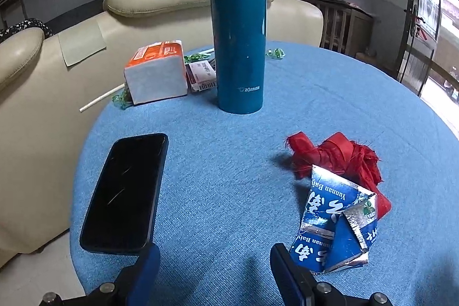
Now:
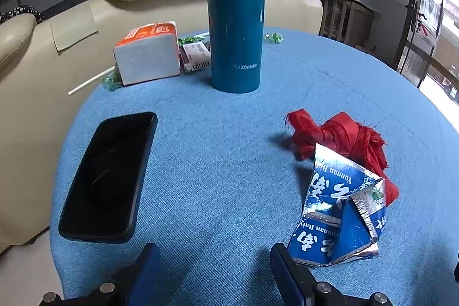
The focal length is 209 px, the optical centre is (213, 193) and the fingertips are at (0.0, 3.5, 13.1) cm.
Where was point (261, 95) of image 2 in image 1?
[264, 115]
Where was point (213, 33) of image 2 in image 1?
[217, 54]
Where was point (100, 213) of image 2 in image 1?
[120, 229]
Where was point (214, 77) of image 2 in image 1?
[220, 98]
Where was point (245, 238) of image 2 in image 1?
[249, 250]
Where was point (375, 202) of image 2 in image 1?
[365, 216]
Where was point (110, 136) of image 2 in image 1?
[125, 156]
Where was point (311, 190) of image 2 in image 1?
[308, 207]
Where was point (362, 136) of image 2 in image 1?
[356, 155]
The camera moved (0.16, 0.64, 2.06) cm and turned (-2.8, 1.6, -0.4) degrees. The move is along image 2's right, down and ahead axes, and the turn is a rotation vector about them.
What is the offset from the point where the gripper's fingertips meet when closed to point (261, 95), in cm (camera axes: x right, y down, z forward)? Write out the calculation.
Match in image 1: (264, 115)
Lens distortion: too large to triangulate
Depth ≈ 23.2 cm
Right of the camera ≈ 6.0 cm
Down from the camera ≈ -12.0 cm
Offset = (right, down, depth) − fingertips = (6.0, -12.0, 23.2) − (0.0, 3.5, 13.1) = (6.0, -15.5, 10.1) cm
Between the fingers? no
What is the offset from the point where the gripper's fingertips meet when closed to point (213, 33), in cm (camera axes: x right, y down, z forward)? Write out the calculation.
Match in image 1: (217, 54)
Lens distortion: too large to triangulate
Depth ≈ 18.3 cm
Right of the camera ≈ 0.0 cm
Down from the camera ≈ -18.0 cm
Offset = (right, down, depth) − fingertips = (0.0, -18.0, 18.3) − (0.0, 3.5, 13.1) = (0.0, -21.5, 5.2) cm
Between the fingers? no
